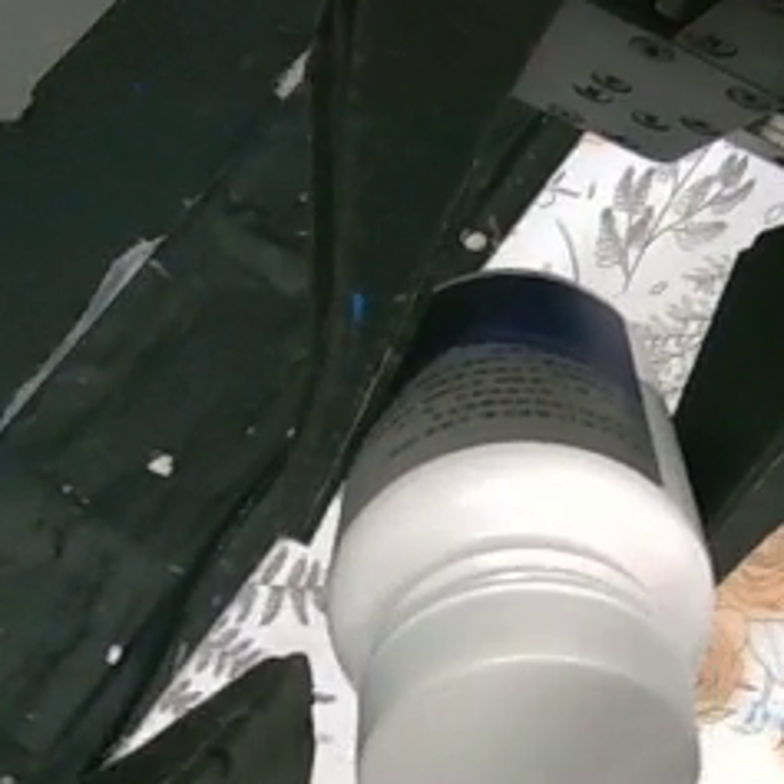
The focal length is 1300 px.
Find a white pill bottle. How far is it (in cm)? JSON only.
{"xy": [524, 564], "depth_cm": 14.9}
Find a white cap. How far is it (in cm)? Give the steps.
Location: (524, 712)
Edges: (362, 731), (696, 731)
Size in the image = 696 - 362 = 334 px
Actual size ≈ 3.7 cm
Depth = focal length * actual size / size in the image = 1300 * 3.7 / 334 = 14.4 cm
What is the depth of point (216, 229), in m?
0.368
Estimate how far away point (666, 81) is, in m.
0.179
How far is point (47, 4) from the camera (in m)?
0.372
